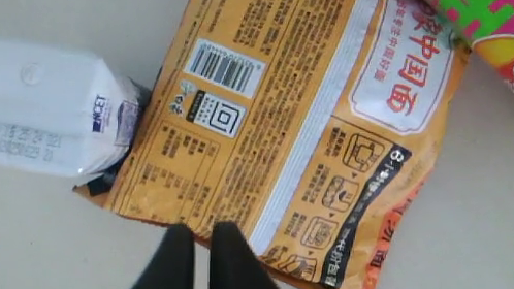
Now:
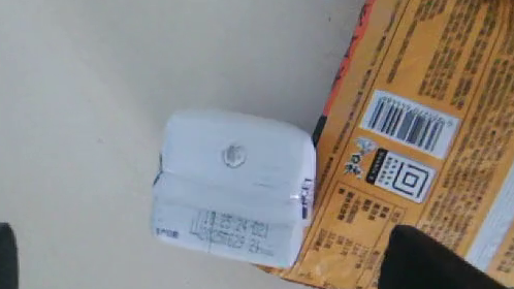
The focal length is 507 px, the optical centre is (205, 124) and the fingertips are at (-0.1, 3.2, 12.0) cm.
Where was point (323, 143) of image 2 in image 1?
[156, 89]
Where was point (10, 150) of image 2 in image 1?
out of view
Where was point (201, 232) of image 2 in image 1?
[1, 145]
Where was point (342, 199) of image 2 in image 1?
[165, 136]
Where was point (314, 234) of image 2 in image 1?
[141, 169]
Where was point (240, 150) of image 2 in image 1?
[37, 69]
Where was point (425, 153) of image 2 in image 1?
[237, 93]
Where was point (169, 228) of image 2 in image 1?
out of view
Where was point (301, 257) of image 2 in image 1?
[130, 190]
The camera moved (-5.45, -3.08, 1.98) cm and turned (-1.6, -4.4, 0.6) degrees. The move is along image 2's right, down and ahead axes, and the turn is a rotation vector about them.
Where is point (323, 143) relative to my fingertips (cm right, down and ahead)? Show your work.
Match in image 1: (156, 89)
Lens distortion: small
With the camera's turn undone = (156, 89) rotated by (1.6, 4.4, -0.6) degrees = (195, 75)
Parallax in x = 195 - 323 = -128 px
Pixels from centre = 195 - 205 = -10 px
Depth = (focal length × move right - pixels from centre × move ahead) / parallax = (507 × (-5.45) - (-10) × 1.98) / (-128) = (-2763.15 - (-19.8)) / (-128) = -2743.35 / (-128) = 21.4 cm
Right of the camera = (x - centre x) × depth / focal length = (323 - 205) × 21.4 / 507 = 5.0 cm
Down from the camera = (y - centre y) × depth / focal length = (143 - 124) × 21.4 / 507 = 0.8 cm
Offset = (right, down, depth) - fingertips = (5.0, 0.8, 21.4) - (-0.1, 3.2, 12.0) = (5.1, -2.4, 9.4) cm
Would the fingertips close on that exact spot? no
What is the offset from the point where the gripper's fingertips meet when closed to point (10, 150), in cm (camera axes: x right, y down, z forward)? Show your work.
Match in image 1: out of view, so can't triangulate
Estimated depth ≈ 27.7 cm
Right of the camera = (x - centre x) × depth / focal length = (10 - 205) × 27.7 / 507 = -10.7 cm
Down from the camera = (y - centre y) × depth / focal length = (150 - 124) × 27.7 / 507 = 1.4 cm
Offset = (right, down, depth) - fingertips = (-10.7, 1.4, 27.7) - (-0.1, 3.2, 12.0) = (-10.6, -1.8, 15.7) cm
Would the fingertips close on that exact spot? no
